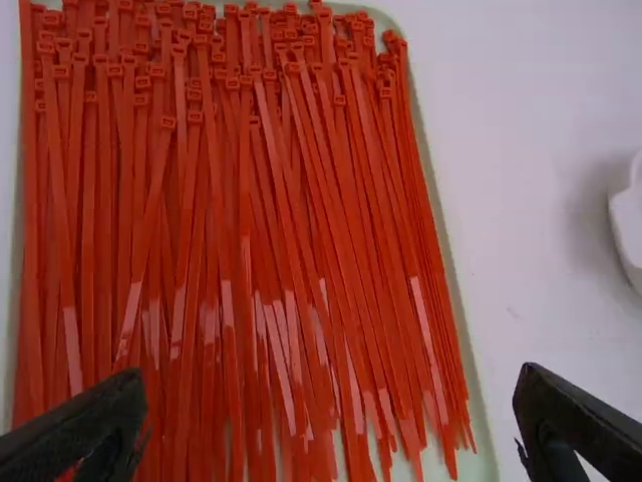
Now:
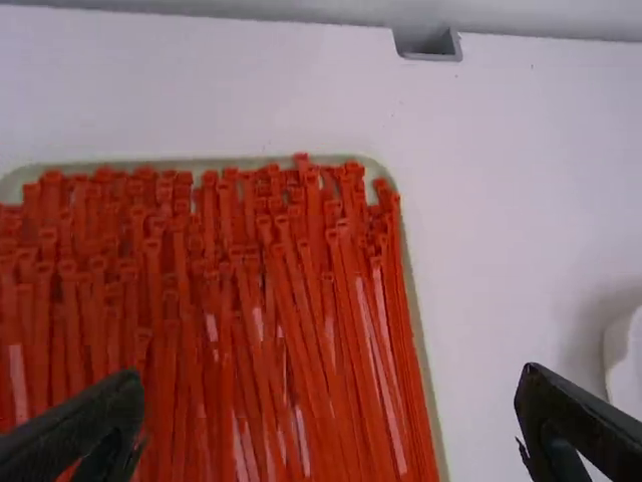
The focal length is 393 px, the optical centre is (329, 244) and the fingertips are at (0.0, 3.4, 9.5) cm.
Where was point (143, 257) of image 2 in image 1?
[170, 60]
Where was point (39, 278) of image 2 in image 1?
[75, 66]
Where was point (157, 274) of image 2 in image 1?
[183, 76]
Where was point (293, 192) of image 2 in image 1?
[307, 28]
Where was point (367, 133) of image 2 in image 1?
out of view
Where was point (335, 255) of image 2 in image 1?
[347, 81]
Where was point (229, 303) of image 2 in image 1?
[248, 110]
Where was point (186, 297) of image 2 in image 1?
[208, 100]
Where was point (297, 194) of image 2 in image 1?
[311, 28]
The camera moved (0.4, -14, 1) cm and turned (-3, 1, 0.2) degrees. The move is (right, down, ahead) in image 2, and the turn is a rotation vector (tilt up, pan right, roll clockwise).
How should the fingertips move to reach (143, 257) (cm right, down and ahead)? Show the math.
Same point in image 1: (170, 60)
Lens distortion: small
With the camera's turn undone = (170, 60) rotated by (3, -1, -0.2) degrees = (157, 33)
Parallax in y = 33 - 257 = -224 px
Pixels from centre = 33 - 244 = -211 px
Depth = (focal length × move down - pixels from centre × move ahead) / parallax = (393 × (-14) - (-211) × 1) / (-224) = (-5502 - (-211)) / (-224) = -5291 / (-224) = 23.6 cm
Right of the camera = (x - centre x) × depth / focal length = (143 - 329) × 23.6 / 393 = -11.2 cm
Down from the camera = (y - centre y) × depth / focal length = (257 - 244) × 23.6 / 393 = 0.8 cm
Offset = (right, down, depth) - fingertips = (-11.2, 0.8, 23.6) - (0.0, 3.4, 9.5) = (-11.2, -2.6, 14.1) cm
Between the fingers? no
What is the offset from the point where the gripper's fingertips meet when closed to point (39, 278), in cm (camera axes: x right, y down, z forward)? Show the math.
Same point in image 1: (75, 66)
Lens distortion: small
With the camera's turn undone = (75, 66) rotated by (3, -1, -0.2) degrees = (58, 39)
Parallax in y = 39 - 278 = -239 px
Pixels from centre = 39 - 244 = -205 px
Depth = (focal length × move down - pixels from centre × move ahead) / parallax = (393 × (-14) - (-205) × 1) / (-239) = (-5502 - (-205)) / (-239) = -5297 / (-239) = 22.2 cm
Right of the camera ≈ -16.6 cm
Down from the camera ≈ 1.9 cm
Offset = (right, down, depth) - fingertips = (-16.6, 1.9, 22.2) - (0.0, 3.4, 9.5) = (-16.6, -1.5, 12.7) cm
Between the fingers? no
